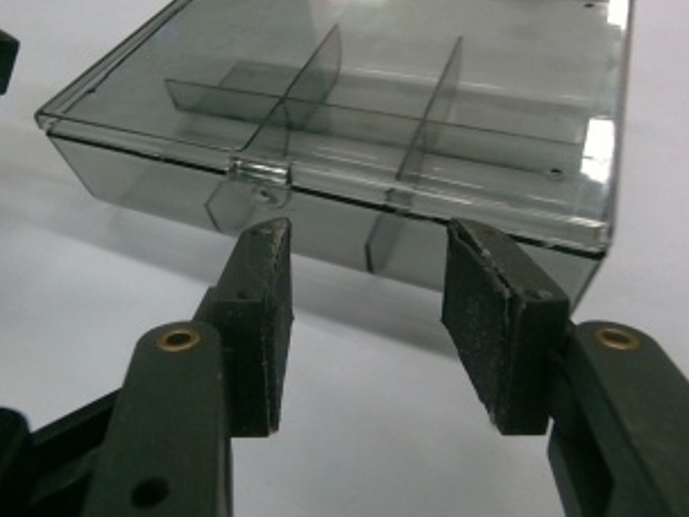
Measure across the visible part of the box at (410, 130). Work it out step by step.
Real size: about 18.5 cm
Edge pixels: (47, 102), (617, 146)
Apparent size = sqrt((617 - 47)^2 + (146 - 102)^2) = 572 px
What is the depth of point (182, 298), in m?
0.173
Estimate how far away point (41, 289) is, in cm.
18.3
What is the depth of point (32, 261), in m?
0.191
